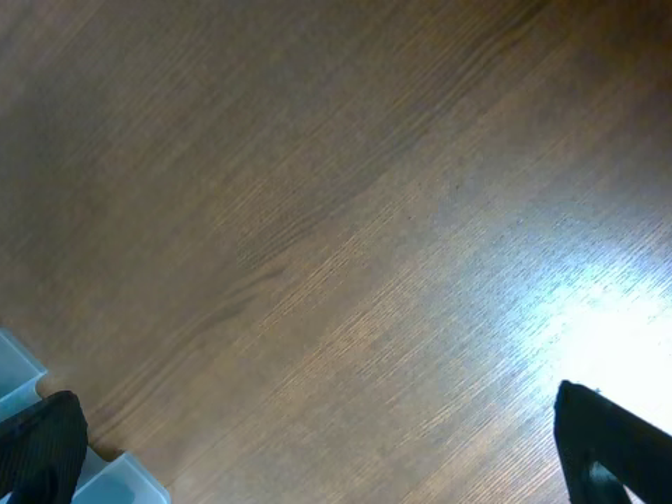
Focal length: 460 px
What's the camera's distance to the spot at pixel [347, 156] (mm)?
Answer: Close to 387 millimetres.
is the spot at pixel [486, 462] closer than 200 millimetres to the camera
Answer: No
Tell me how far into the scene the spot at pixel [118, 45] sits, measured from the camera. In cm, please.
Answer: Around 38.4 centimetres.
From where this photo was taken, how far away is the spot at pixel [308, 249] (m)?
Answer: The spot at pixel [308, 249] sits about 0.391 metres away.
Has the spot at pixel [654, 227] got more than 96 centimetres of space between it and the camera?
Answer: No
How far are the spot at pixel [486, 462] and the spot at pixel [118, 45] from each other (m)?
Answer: I get 0.484 metres.
